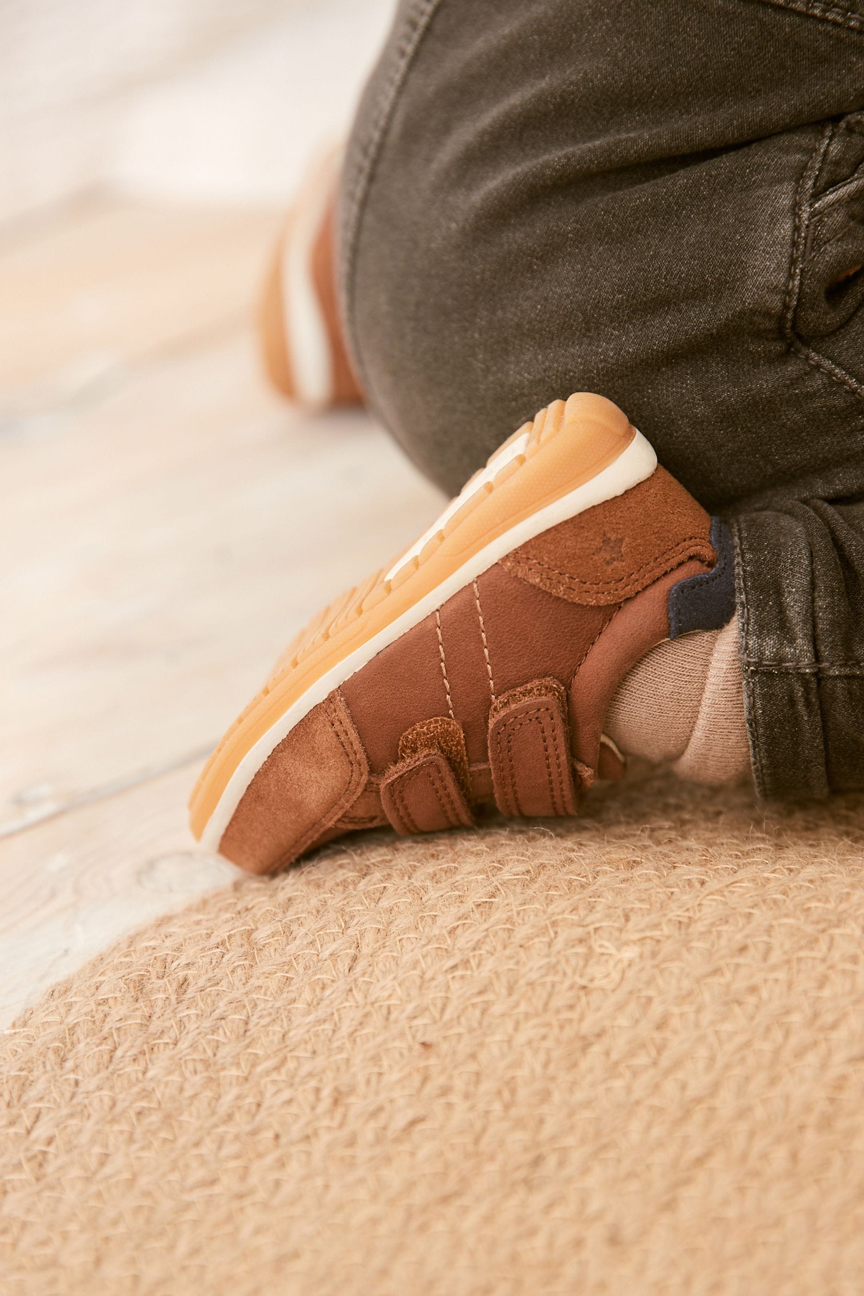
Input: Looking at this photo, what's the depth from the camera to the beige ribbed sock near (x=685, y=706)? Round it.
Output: 35 cm
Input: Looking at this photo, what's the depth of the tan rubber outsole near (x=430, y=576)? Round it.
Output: 35 cm
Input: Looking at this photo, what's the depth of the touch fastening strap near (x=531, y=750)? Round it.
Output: 35 cm
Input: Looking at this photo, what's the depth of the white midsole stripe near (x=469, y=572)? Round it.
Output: 34 cm
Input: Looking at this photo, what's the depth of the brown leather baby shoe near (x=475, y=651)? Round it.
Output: 35 cm
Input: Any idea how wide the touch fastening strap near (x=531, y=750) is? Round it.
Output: 2 cm
